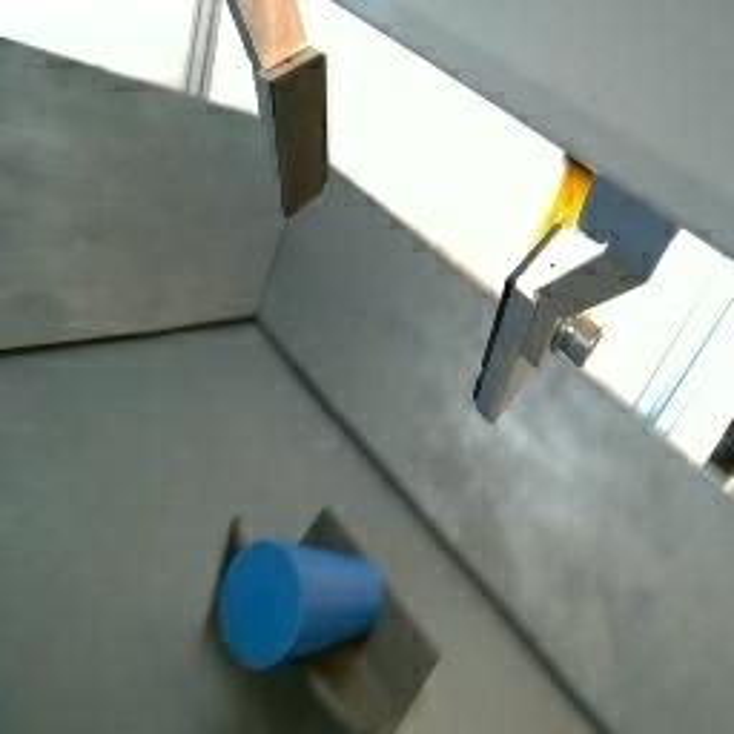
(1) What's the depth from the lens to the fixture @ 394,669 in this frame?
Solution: 31.1 centimeters.
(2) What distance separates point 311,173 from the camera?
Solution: 15.6 centimeters.
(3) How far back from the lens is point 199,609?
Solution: 30.3 centimeters.
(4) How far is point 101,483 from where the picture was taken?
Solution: 33.6 centimeters.
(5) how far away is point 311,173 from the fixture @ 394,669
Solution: 26.3 centimeters.
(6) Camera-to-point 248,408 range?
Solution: 46.3 centimeters.
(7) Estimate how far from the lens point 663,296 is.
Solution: 50.4 centimeters.
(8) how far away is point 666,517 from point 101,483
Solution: 48.5 centimeters.
